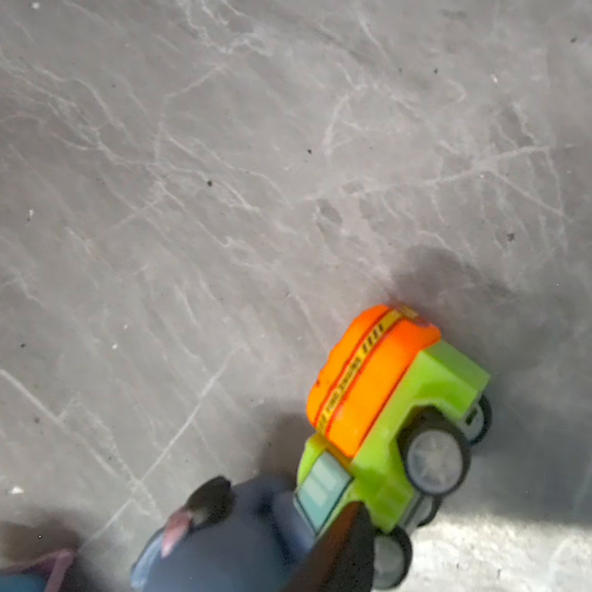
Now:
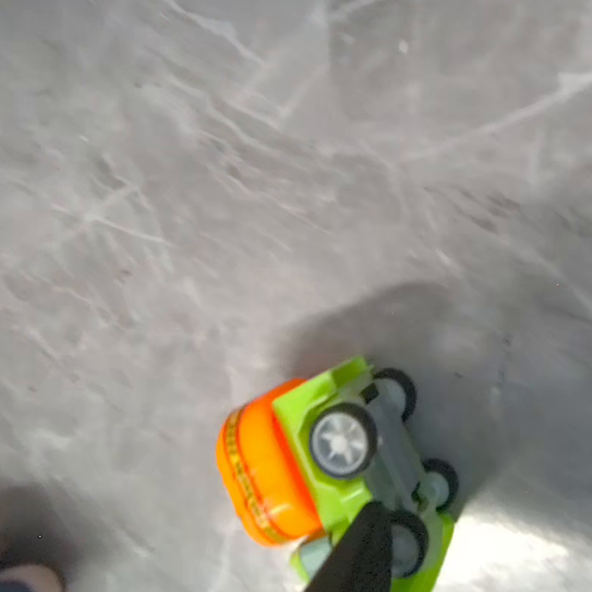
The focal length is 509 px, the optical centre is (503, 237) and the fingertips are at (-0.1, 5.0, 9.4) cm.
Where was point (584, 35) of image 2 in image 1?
out of view
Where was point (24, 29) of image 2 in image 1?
out of view
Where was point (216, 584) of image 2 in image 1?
[536, 588]
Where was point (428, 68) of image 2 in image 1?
out of view
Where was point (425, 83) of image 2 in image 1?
out of view
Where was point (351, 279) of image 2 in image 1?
out of view
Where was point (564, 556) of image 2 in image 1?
out of view
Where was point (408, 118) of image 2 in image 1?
out of view
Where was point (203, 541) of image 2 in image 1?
[532, 541]
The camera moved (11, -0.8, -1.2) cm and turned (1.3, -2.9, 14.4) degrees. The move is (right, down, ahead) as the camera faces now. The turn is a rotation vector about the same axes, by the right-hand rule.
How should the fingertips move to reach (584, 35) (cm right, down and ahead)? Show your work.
In image 1: out of view, so can't triangulate
Estimated depth ≈ 12.0 cm
Right of the camera ≈ 1.9 cm
Down from the camera ≈ -4.4 cm
From the fingertips = (right, down, depth) − fingertips = (1.9, -4.4, 12.0) − (-0.1, 5.0, 9.4) = (2.0, -9.4, 2.6) cm
Would closing now pinch that exact spot? no
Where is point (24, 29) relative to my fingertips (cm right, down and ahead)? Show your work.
In image 1: out of view, so can't triangulate
Estimated depth ≈ 14.1 cm
Right of the camera ≈ -13.3 cm
Down from the camera ≈ -5.4 cm
From the fingertips = (right, down, depth) − fingertips = (-13.3, -5.4, 14.1) − (-0.1, 5.0, 9.4) = (-13.2, -10.4, 4.7) cm
Would closing now pinch that exact spot? no
